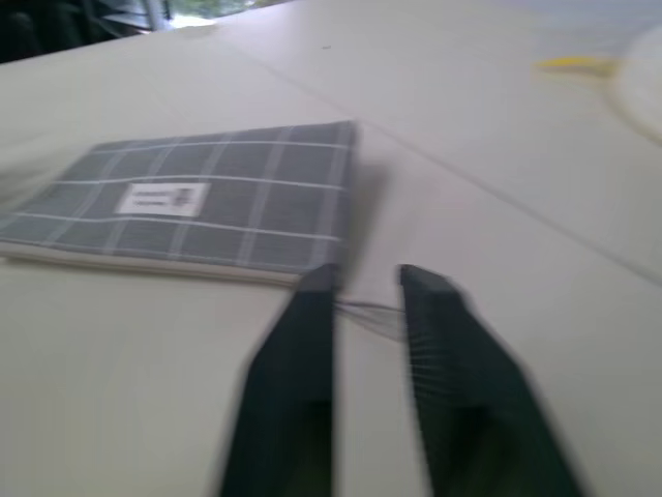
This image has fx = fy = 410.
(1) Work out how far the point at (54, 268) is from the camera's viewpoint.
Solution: ~8.6 inches
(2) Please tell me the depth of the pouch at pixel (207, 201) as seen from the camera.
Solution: ~9.4 inches
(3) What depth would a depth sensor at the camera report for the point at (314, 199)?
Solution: ~9.0 inches
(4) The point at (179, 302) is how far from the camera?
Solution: ~7.6 inches
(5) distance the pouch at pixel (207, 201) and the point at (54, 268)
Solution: ~3.5 inches
